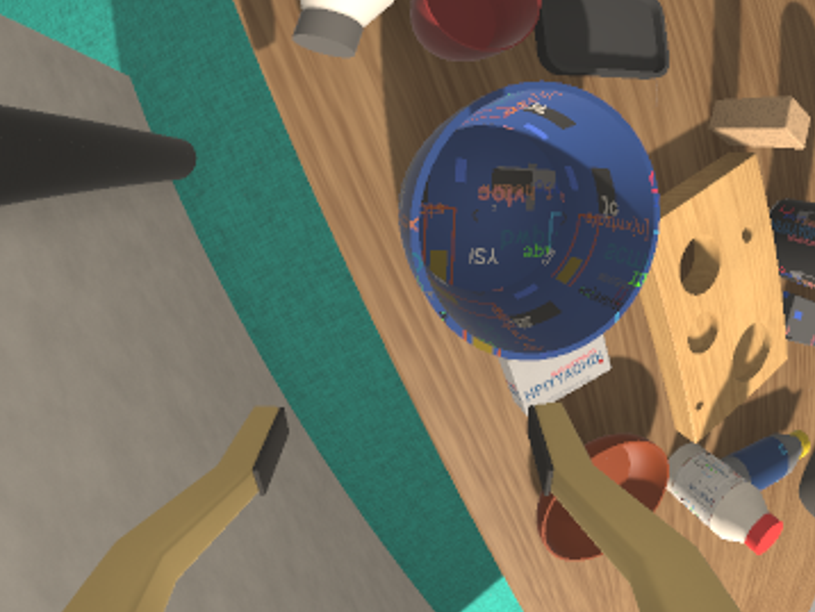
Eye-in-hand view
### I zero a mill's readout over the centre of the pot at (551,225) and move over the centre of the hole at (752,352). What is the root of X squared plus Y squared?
243 millimeters

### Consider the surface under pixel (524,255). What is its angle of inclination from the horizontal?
1°

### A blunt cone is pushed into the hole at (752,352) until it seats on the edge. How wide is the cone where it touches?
50 millimeters

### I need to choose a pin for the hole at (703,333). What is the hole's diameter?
31 millimeters

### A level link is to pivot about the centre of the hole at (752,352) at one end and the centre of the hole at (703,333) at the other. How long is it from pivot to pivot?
69 millimeters

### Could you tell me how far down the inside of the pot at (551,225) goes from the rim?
71 millimeters

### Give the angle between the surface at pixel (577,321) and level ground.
86°

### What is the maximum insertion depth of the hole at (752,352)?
9 millimeters

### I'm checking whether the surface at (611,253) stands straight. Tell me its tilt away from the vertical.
6°

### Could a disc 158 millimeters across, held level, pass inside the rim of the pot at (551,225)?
no

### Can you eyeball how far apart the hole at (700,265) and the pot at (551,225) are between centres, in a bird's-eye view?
146 millimeters

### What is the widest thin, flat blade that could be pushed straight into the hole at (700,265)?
40 millimeters

